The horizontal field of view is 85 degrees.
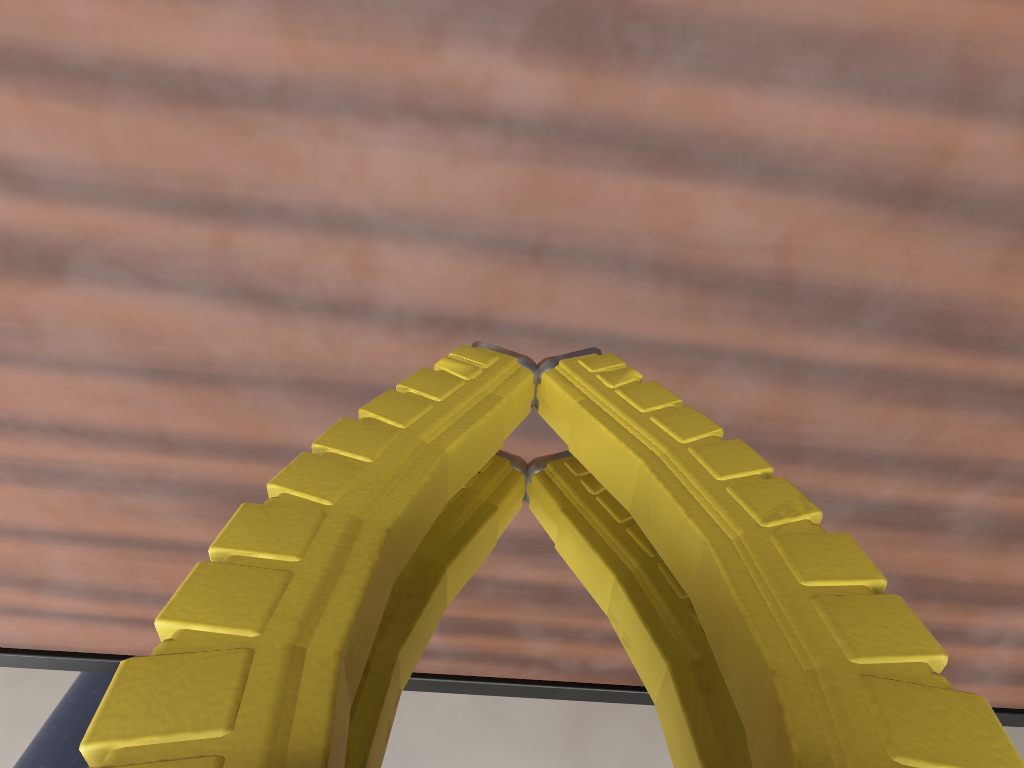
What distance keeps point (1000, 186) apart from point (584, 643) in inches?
14.27

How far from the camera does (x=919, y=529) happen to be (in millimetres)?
353

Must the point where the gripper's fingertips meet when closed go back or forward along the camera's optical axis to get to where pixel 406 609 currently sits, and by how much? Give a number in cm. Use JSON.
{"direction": "back", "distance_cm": 4.0}

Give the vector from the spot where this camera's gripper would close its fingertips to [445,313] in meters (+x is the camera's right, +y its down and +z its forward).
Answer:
(-0.038, -0.047, 0.137)

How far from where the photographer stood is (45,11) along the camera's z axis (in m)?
0.220

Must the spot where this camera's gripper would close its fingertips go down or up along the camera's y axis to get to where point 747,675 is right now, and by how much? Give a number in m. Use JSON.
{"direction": "down", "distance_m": 0.026}

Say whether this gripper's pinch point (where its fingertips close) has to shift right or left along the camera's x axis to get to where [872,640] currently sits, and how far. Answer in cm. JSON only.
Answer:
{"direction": "right", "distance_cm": 4.0}

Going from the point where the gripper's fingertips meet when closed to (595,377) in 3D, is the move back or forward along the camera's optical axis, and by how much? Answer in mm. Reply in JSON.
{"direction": "back", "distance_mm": 22}

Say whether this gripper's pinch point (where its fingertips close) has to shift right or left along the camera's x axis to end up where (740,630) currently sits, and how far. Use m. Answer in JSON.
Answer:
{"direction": "right", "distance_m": 0.025}

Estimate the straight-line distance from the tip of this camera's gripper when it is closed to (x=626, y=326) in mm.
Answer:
154

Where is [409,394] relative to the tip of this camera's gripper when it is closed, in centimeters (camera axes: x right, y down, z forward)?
(-2.6, -0.9, -3.2)

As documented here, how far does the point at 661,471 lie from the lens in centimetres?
9.9

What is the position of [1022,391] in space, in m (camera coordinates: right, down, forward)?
(0.275, 0.004, 0.302)

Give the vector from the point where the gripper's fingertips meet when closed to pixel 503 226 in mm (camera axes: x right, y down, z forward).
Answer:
(-9, -84, 114)

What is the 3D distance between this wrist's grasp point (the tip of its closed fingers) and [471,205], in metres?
0.146

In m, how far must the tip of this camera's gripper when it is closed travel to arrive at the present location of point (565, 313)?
0.145

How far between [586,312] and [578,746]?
1.495m

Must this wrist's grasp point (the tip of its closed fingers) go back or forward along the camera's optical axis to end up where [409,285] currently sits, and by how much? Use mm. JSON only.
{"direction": "forward", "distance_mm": 129}

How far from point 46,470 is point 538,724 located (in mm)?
1445

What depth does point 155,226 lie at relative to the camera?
0.262 metres
